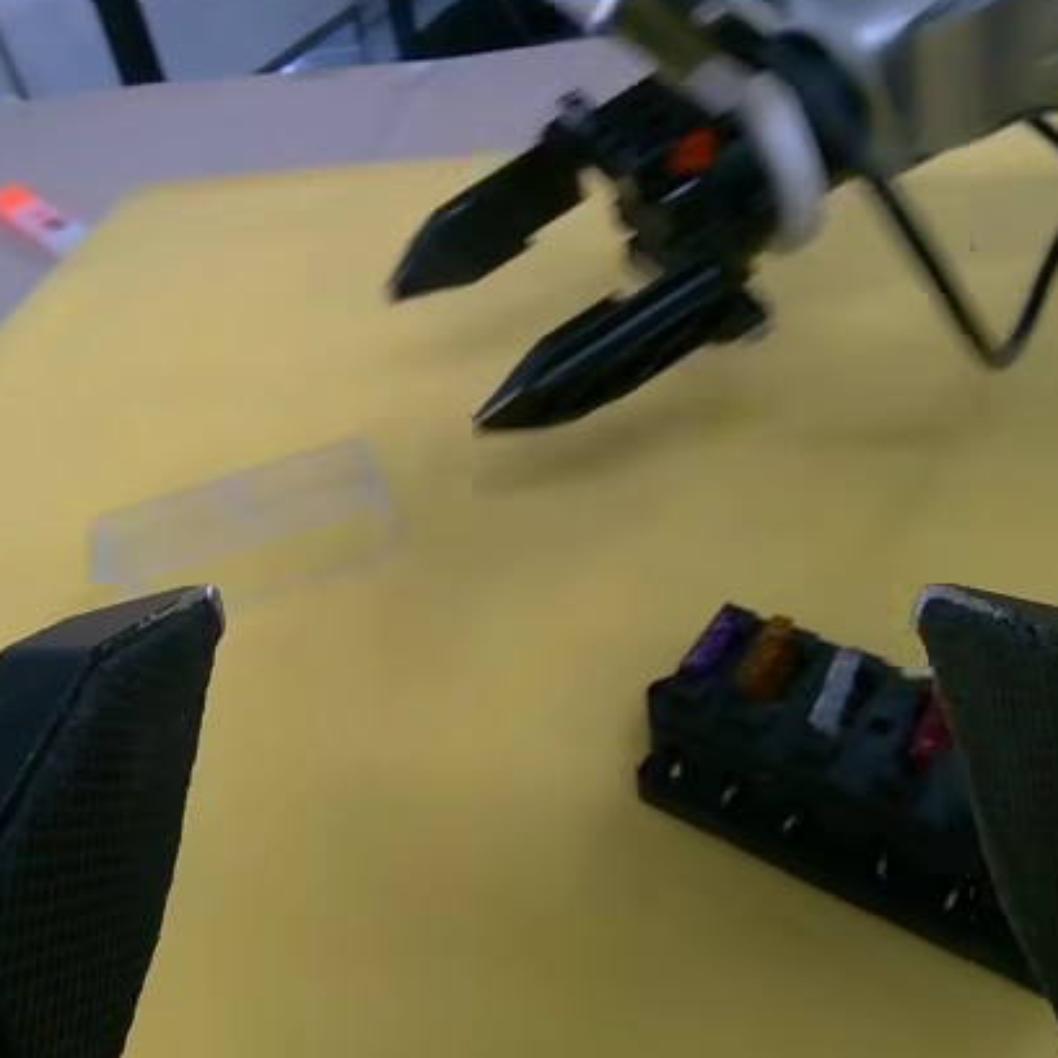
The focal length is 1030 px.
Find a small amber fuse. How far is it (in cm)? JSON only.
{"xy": [768, 670], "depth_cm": 21.7}
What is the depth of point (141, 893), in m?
0.08
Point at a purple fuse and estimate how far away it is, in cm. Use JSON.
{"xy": [722, 631], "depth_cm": 23.3}
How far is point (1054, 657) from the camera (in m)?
0.08
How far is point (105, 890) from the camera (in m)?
0.07
